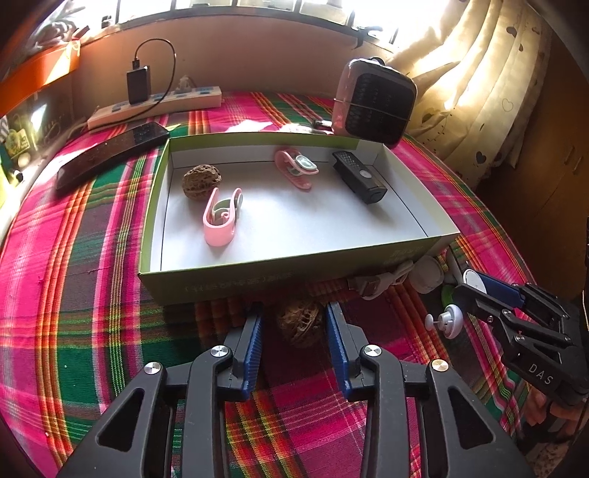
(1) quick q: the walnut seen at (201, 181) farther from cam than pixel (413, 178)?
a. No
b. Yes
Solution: a.
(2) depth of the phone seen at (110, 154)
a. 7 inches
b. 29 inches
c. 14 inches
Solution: a.
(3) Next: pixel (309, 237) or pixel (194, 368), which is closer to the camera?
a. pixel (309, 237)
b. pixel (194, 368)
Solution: b.
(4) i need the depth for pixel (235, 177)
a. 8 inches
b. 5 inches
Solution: a.
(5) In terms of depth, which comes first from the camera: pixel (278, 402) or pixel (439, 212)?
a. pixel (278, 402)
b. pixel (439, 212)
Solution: a.
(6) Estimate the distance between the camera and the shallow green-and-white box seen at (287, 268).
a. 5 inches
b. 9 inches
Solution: a.
